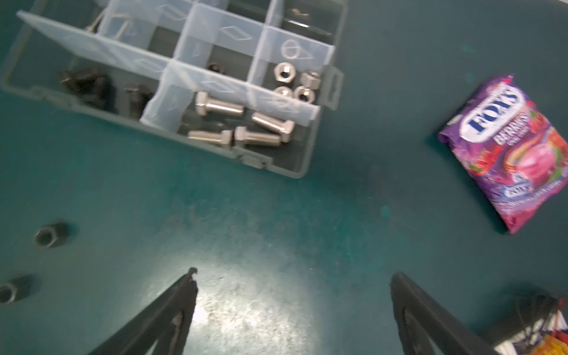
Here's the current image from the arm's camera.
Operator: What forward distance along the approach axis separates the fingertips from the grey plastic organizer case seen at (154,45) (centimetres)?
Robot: Around 22.9 cm forward.
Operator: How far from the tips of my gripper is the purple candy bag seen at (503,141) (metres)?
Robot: That's about 0.305 m.
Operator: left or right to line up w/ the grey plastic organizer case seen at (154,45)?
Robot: For the grey plastic organizer case seen at (154,45), it's left.
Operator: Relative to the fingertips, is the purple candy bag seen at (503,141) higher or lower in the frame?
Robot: The purple candy bag seen at (503,141) is higher in the frame.
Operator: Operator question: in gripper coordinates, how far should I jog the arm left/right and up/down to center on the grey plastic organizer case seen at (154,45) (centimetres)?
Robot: The in-plane displacement from the gripper axis to the grey plastic organizer case seen at (154,45) amounts to 16.9 cm left and 10.7 cm up.
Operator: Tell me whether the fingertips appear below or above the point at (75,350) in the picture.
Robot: The fingertips appear above the point at (75,350) in the picture.
